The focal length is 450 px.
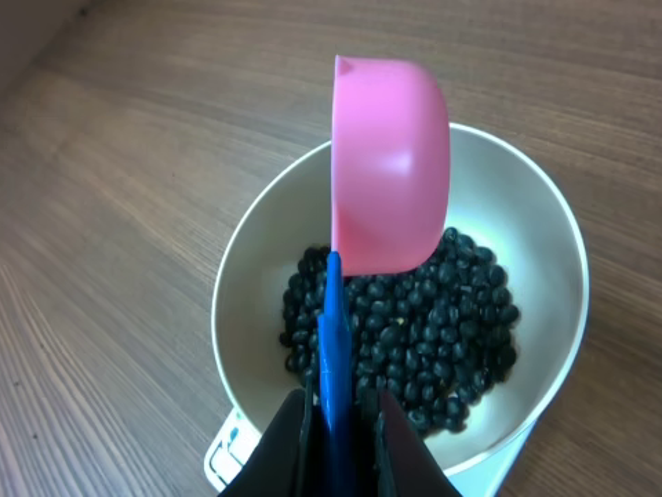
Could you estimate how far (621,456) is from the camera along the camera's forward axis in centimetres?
21.4

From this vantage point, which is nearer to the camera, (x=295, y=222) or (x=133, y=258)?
(x=295, y=222)

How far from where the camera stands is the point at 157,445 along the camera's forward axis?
1.055 feet

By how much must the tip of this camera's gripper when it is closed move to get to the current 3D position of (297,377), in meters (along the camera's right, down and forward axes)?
(-0.021, 0.035, 0.148)

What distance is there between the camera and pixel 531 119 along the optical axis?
0.31 metres

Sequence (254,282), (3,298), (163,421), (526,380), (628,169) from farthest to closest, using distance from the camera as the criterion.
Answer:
(3,298) → (163,421) → (628,169) → (254,282) → (526,380)

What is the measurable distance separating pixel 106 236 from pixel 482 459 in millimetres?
411

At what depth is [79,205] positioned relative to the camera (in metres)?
0.49

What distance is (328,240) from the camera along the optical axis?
27.2 centimetres

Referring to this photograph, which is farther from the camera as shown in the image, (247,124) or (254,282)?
(247,124)

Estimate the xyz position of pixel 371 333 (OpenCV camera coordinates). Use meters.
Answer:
(0.021, 0.043, 0.225)

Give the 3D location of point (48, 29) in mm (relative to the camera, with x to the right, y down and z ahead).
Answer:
(-439, -341, 704)

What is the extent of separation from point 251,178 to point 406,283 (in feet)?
0.70

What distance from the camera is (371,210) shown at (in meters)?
0.13

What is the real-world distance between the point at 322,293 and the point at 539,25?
0.931 ft

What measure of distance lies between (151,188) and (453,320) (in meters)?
0.35

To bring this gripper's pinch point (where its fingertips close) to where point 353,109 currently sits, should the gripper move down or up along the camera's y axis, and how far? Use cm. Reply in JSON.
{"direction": "up", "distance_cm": 7.5}

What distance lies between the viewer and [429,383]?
0.22m

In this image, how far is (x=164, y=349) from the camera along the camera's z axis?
356 millimetres

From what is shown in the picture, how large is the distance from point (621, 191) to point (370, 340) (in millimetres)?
184

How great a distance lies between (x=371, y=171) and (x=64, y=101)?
631 millimetres

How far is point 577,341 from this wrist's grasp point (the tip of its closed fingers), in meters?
0.10

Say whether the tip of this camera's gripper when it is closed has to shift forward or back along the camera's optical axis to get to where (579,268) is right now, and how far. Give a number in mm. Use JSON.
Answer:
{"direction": "forward", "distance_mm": 69}

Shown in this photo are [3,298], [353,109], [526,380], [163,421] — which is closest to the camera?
[353,109]

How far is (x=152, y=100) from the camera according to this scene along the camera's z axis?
52.2 centimetres

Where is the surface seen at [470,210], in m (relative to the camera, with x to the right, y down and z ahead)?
(0.076, -0.021, 0.240)

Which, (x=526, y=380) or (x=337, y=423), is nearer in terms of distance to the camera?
(x=337, y=423)
